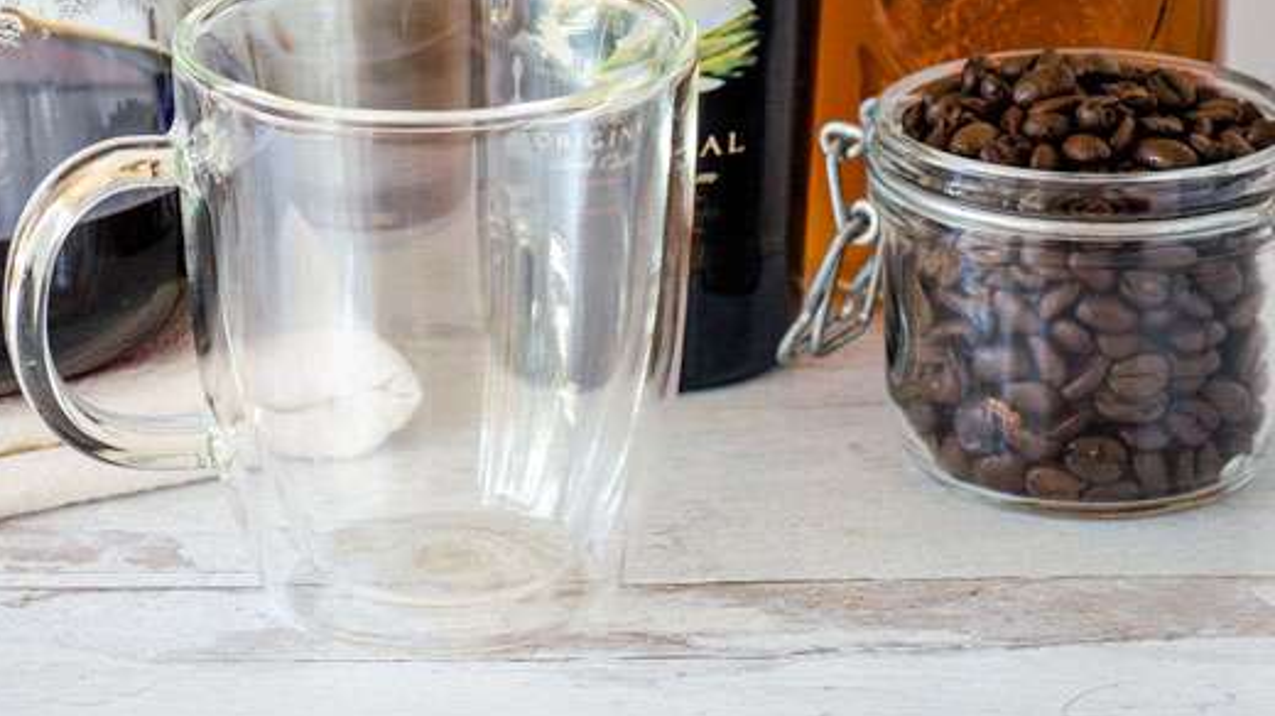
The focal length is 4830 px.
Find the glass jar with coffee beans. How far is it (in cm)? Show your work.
Location: (1065, 273)
Opposite edges: (932, 72), (1212, 494)
Apparent span = sqrt((1212 - 932)**2 + (494 - 72)**2) = 506 px
True span ~ 9.9 cm
Distance from the camera = focal length * true span / apparent span = 4830 * 9.9 / 506 = 94.5 cm
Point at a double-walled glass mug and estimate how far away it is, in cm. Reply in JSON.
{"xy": [408, 283], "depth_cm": 88.7}
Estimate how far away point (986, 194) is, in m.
0.939
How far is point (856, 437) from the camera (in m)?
0.982
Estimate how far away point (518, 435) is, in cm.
91.1
